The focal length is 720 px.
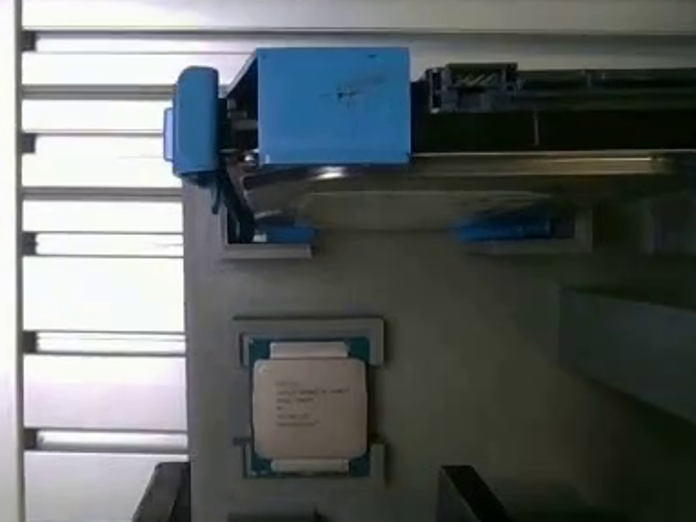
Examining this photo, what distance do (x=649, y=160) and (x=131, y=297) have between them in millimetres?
201

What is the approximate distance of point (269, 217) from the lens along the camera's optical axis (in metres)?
0.220

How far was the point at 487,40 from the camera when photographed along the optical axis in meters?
0.289

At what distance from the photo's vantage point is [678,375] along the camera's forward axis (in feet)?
0.650

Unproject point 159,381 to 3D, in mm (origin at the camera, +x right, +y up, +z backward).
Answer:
(-76, -48, -279)

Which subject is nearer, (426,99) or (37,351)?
(426,99)

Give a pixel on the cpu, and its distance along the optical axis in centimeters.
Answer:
[309,402], 26.3 centimeters

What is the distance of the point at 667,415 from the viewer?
287 millimetres

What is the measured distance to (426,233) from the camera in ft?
0.920

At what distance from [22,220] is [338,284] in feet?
0.422

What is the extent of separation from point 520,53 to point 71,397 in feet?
0.733

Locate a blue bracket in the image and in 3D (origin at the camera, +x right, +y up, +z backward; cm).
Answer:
(337, 108), at (-0.2, 2.6, -12.2)

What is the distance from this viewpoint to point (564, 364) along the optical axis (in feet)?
0.926

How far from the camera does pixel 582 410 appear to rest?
28.6cm

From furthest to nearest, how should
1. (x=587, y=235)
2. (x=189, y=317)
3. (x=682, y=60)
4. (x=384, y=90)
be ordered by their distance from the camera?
(x=682, y=60) > (x=189, y=317) > (x=587, y=235) > (x=384, y=90)

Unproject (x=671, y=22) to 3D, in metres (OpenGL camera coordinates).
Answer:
(0.124, 0.092, -0.296)

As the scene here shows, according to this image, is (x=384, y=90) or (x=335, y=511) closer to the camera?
(x=384, y=90)

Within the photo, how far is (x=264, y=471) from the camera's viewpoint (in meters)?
0.265
